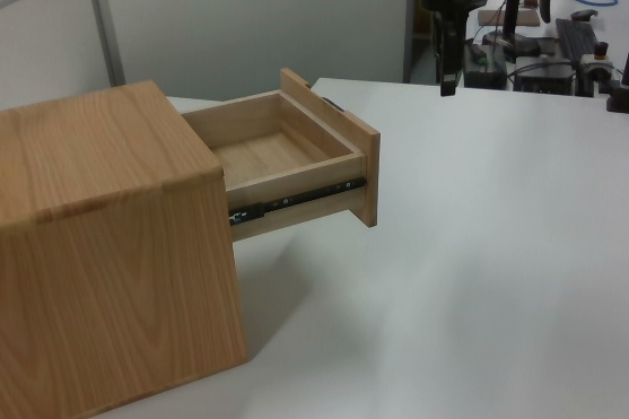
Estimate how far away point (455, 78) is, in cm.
102.2
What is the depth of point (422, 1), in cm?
98.7
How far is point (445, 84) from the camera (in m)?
1.03
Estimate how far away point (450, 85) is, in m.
1.02
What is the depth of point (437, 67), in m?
1.08
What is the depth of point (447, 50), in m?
0.97
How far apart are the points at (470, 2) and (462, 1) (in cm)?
1.6
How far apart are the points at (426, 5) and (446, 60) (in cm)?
8.4
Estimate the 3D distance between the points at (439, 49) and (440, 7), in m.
0.06
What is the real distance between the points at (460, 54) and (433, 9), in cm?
7.5
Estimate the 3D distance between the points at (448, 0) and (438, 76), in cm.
14.8
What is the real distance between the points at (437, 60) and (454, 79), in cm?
7.4
